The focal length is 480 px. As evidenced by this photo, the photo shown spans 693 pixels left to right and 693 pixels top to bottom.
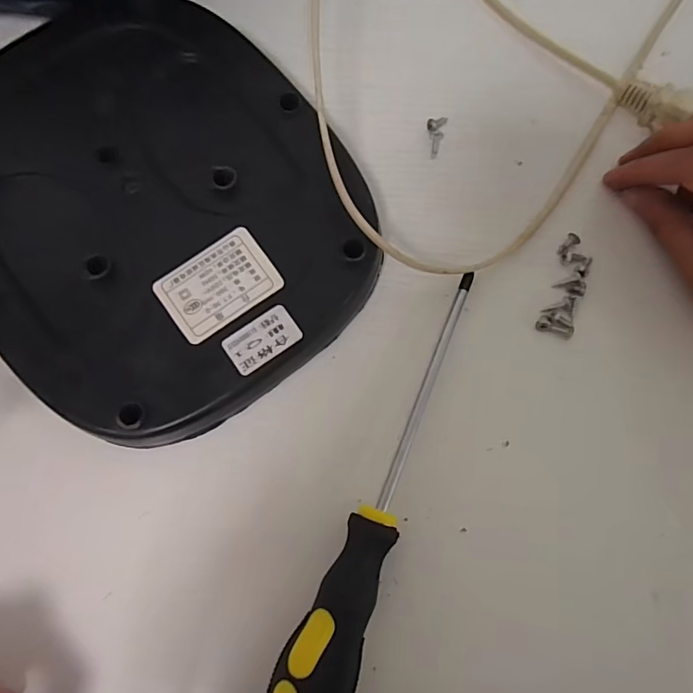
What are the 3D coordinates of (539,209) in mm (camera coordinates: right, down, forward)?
(98, -68, 248)

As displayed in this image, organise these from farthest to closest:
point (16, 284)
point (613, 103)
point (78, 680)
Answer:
point (613, 103), point (16, 284), point (78, 680)

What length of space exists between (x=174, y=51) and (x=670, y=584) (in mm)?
343

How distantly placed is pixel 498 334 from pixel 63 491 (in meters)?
0.215

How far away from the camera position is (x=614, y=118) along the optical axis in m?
0.263

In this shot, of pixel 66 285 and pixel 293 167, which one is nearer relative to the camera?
pixel 66 285

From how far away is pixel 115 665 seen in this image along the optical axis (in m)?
0.192

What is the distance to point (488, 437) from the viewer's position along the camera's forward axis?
219 millimetres

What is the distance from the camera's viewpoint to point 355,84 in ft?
0.867

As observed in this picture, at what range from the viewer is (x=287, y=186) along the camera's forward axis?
233mm

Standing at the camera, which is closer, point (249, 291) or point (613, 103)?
point (249, 291)

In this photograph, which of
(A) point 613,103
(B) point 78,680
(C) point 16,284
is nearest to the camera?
(B) point 78,680

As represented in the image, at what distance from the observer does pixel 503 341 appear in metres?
0.231

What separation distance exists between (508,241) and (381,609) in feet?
0.607

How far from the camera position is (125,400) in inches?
7.81

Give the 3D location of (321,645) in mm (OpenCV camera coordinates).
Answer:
(-9, 113, 170)

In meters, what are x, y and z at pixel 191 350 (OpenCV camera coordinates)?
(-0.068, 0.002, 0.209)

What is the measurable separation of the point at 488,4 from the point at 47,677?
39.9cm

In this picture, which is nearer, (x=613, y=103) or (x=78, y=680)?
(x=78, y=680)

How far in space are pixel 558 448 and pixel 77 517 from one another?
22.3cm

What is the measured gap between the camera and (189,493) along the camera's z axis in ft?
0.705

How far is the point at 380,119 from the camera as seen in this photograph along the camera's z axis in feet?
0.856

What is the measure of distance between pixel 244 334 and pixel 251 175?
0.080 metres
